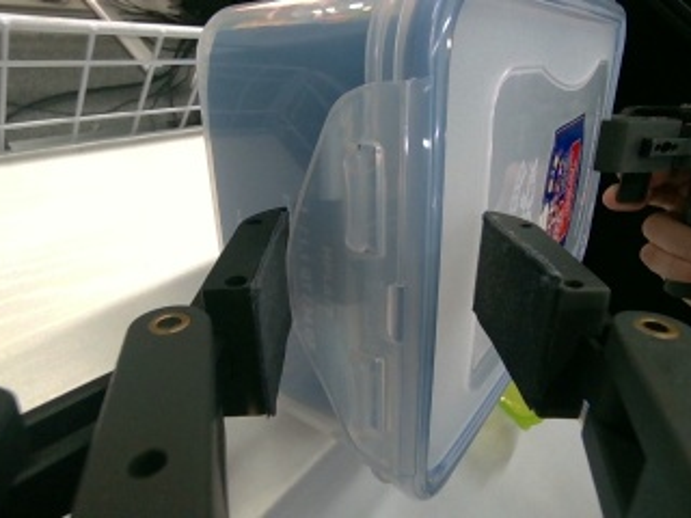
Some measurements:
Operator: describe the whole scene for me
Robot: A clear plastic container with a latched lid is tipped on its side between two black gripper fingers. It's over a white surface, with a white wire rack at the upper left and something yellow-green partly hidden behind the box. On the right, part of a hand is visible next to a dark gripper part.
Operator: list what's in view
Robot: clear plastic container, black gripper fingers, white wire rack, part of a hand, yellow-green object, white surface
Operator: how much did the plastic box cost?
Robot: Can't tell from the photo.
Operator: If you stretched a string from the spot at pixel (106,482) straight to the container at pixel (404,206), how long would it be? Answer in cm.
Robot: 7.9cm
